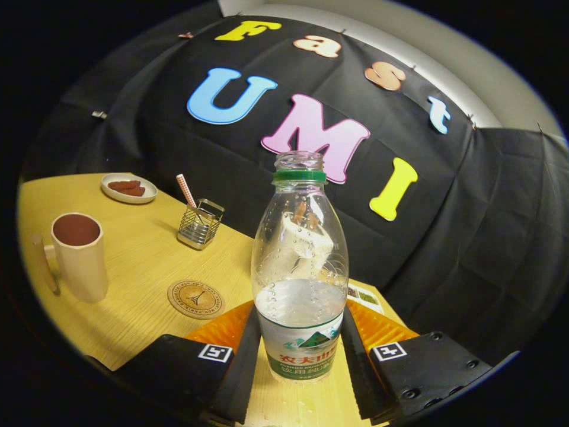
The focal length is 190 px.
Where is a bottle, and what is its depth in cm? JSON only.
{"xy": [300, 274], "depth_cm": 9.6}
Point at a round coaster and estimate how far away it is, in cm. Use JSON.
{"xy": [195, 298], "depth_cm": 22.0}
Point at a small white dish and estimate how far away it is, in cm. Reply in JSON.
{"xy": [150, 197], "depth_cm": 44.7}
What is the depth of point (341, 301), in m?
0.103
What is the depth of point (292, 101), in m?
0.606
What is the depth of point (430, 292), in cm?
75.7
